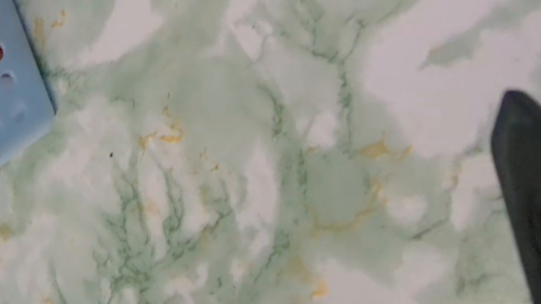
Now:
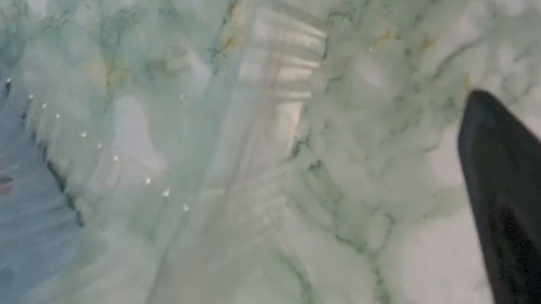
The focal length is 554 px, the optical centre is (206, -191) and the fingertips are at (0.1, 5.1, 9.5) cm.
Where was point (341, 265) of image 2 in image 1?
[313, 78]
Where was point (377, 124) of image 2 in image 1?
out of view
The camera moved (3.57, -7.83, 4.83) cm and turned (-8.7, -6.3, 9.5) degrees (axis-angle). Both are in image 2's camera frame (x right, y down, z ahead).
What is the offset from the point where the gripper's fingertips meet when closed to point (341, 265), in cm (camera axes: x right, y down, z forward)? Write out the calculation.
In image 1: (313, 78)
Lens distortion: small
Corrected for the turn = (313, 78) rotated by (8.7, 6.3, -9.5) degrees = (405, -38)
Parallax in y = -38 - 265 = -303 px
Pixels from centre = -38 - (-191) = 153 px
Depth = (focal length * move down - pixels from centre * move ahead) / parallax = (554 * (-7.83) - 153 * 4.83) / (-303) = (-4337.82 - 738.99) / (-303) = -5076.81 / (-303) = 16.8 cm
Right of the camera ≈ 4.1 cm
Down from the camera ≈ 13.0 cm
Offset = (right, down, depth) - fingertips = (4.1, 13.0, 16.8) - (0.1, 5.1, 9.5) = (4.0, 7.9, 7.3) cm
Would the fingertips close on that exact spot? no
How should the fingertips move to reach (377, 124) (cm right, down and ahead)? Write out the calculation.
In image 1: out of view, so can't triangulate
Depth ≈ 15.3 cm
Right of the camera ≈ 4.7 cm
Down from the camera ≈ 8.2 cm
Offset = (right, down, depth) - fingertips = (4.7, 8.2, 15.3) - (0.1, 5.1, 9.5) = (4.6, 3.1, 5.8) cm
Would the fingertips close on that exact spot? no
